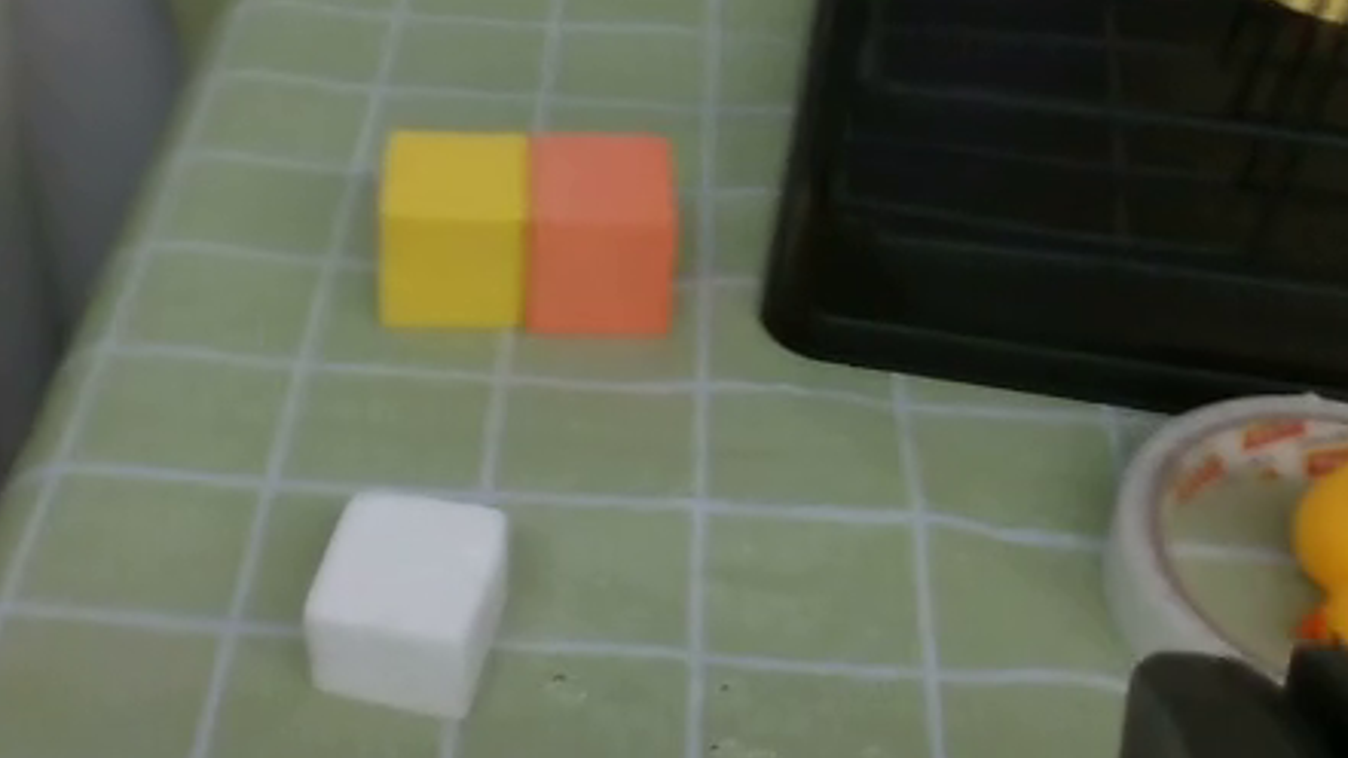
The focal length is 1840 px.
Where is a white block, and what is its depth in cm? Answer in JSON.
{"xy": [405, 609], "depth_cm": 37.3}
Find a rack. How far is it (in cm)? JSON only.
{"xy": [1089, 172], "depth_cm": 50.8}
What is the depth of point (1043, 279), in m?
0.45
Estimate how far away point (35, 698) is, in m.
0.39
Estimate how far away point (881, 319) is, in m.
0.46
